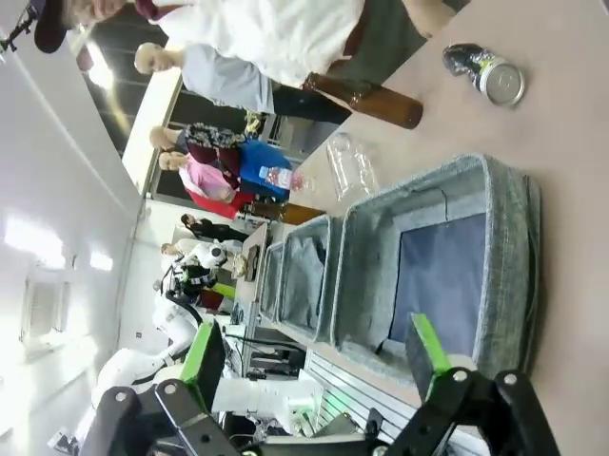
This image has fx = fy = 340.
depth order point x=284, y=362 vs point x=119, y=160 - farther	point x=119, y=160
point x=64, y=102 to point x=550, y=296 depth separation	2.0 m
depth to point x=67, y=305	3.0 m
farther from camera (point x=279, y=372 vs point x=87, y=375)	point x=87, y=375
Euclidean distance point x=279, y=372 to point x=67, y=305	2.4 m
